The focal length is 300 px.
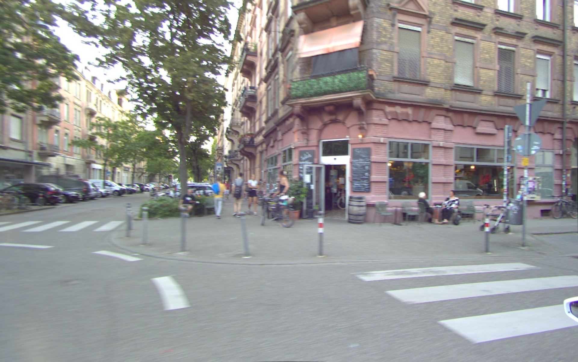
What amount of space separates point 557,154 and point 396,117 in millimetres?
9270

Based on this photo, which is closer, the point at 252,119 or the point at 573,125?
the point at 573,125

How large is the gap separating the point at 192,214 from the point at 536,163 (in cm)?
1610

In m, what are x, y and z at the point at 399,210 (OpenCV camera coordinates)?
(4.22, 1.01, 11.48)

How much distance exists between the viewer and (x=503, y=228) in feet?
32.2

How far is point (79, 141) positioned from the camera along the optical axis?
106 feet

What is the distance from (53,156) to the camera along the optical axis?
1296 inches

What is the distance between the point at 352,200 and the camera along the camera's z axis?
34.8ft

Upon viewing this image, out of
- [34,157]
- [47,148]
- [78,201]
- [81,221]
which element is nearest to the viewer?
[81,221]

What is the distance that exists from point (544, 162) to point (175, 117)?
17.8 metres

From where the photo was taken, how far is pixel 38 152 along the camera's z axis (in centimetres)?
2983

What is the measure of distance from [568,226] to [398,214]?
572cm

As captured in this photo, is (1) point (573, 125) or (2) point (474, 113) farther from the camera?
(1) point (573, 125)

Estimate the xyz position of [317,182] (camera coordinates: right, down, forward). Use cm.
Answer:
(108, -3, 1231)

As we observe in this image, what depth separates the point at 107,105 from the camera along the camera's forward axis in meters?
51.9

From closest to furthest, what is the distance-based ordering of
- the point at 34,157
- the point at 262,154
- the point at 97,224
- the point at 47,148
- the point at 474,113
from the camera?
the point at 97,224 < the point at 474,113 < the point at 262,154 < the point at 34,157 < the point at 47,148

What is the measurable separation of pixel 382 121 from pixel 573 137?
12.1 metres

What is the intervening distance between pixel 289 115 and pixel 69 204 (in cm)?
1603

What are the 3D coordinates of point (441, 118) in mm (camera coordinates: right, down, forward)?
(6089, -2532, 12037)

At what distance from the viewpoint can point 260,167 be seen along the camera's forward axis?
21963 mm

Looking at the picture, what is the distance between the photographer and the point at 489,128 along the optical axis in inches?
508

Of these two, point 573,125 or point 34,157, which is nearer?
point 573,125

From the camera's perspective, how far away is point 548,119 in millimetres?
14126
